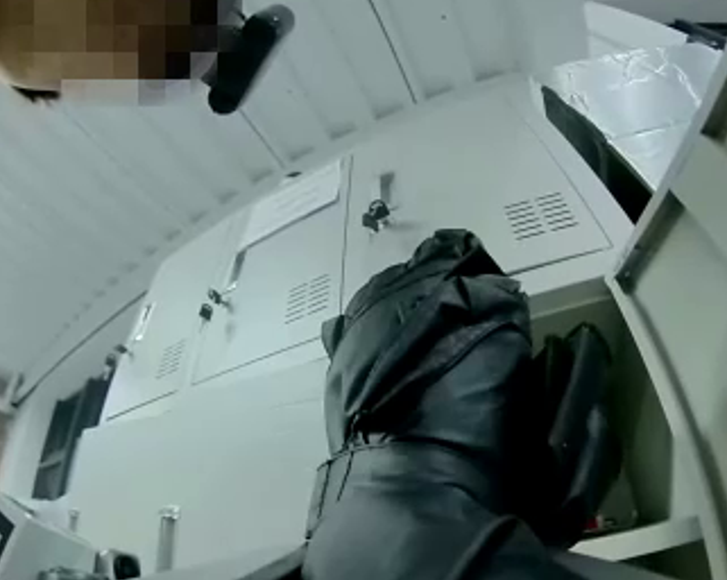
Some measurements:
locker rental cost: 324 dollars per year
Query: what is distance of the surface at (152, 189) to the camera
Report lengths in inches. Answer in JSON.
Result: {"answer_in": 73.2}
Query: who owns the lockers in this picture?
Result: i can't tell who owns them from a photo.
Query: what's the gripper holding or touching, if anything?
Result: can't tell, no gripper clearly visible
Query: What's the range from the camera to the spot at pixel (655, 535), in inches? Answer in JSON.
Result: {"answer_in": 6.2}
Query: What's the camera depth reading for the spot at pixel (420, 377), in inches? Answer in JSON.
Result: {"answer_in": 4.0}
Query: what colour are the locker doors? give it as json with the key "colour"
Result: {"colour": "light grey"}
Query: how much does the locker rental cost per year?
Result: 324 dollars
